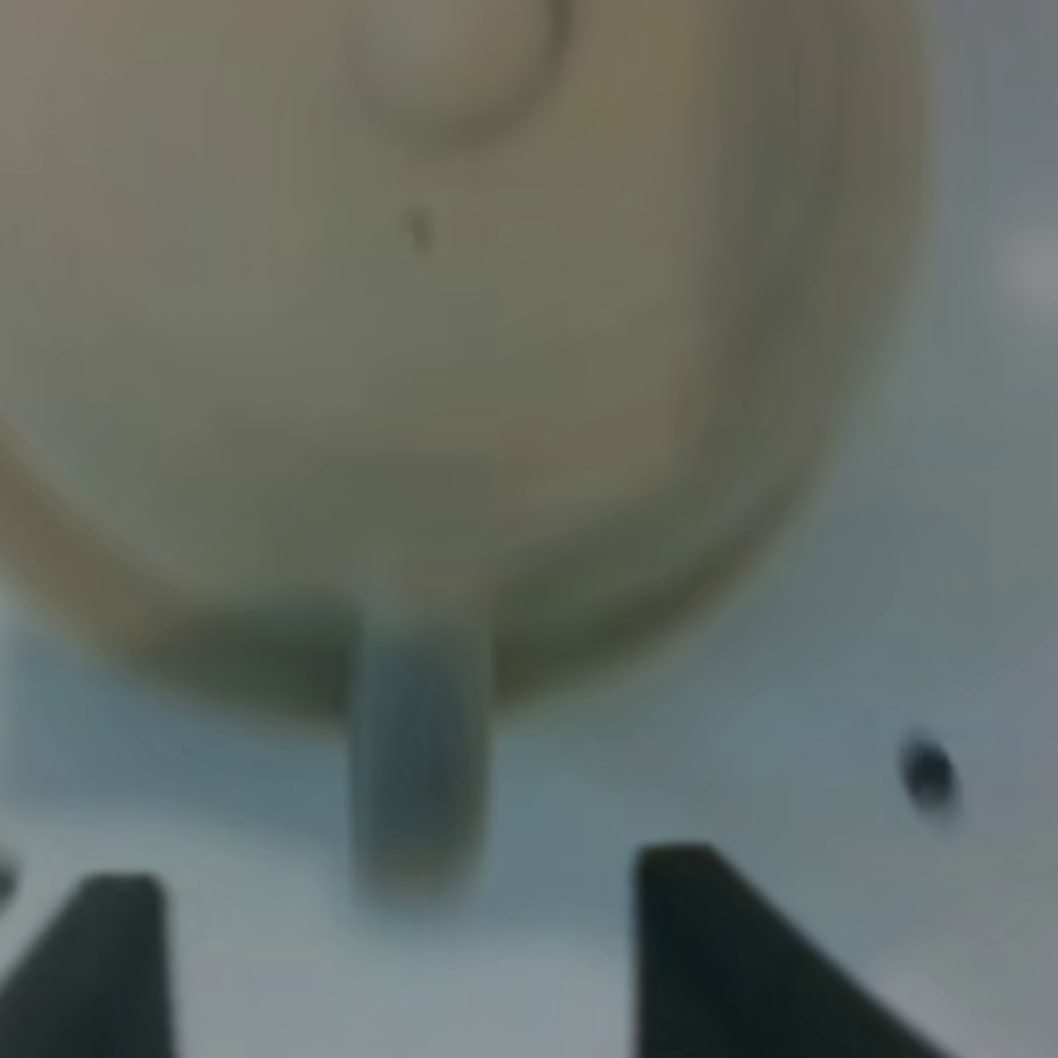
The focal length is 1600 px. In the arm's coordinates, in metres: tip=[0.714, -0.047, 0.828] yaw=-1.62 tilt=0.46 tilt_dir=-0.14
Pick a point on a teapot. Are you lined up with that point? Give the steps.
Teapot: at (399, 288)
Going straight down, the gripper lands at: (304, 812)
Offset right in the image ~ 0.012 m
Offset up in the image ~ 0.064 m
Image right, in the arm's axes = (cos(yaw), sin(yaw)) = (cos(-1.62), sin(-1.62)) = (-0.049, -0.999)
Image up, in the arm's axes = (-sin(yaw), cos(yaw)) = (0.999, -0.049)
Move = offset right * image right + offset up * image up = 0.012 * (-0.049, -0.999) + 0.064 * (0.999, -0.049) = (0.063, -0.015) m
Target = tip + move = (0.714, -0.047) + (0.063, -0.015) = (0.777, -0.062) m
Distance to move = sqrt(0.063**2 + (-0.015)**2) = 0.065 m
Lined up (within 0.02 m)? 0.065 >= 0.02, so no
